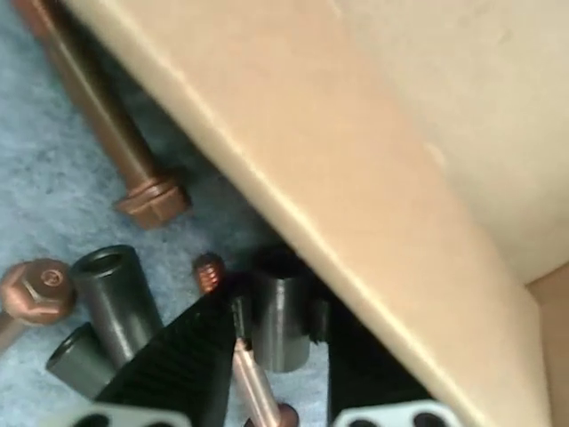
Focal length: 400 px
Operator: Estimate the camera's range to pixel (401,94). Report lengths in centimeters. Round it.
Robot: Approx. 9 centimeters
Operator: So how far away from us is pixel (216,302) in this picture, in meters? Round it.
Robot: Approx. 0.11 meters
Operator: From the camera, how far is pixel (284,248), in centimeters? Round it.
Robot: Approx. 11 centimeters
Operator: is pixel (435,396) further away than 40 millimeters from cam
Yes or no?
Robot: Yes
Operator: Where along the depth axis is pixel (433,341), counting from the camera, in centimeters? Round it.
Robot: Approx. 6 centimeters
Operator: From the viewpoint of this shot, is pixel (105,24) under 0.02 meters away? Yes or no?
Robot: No
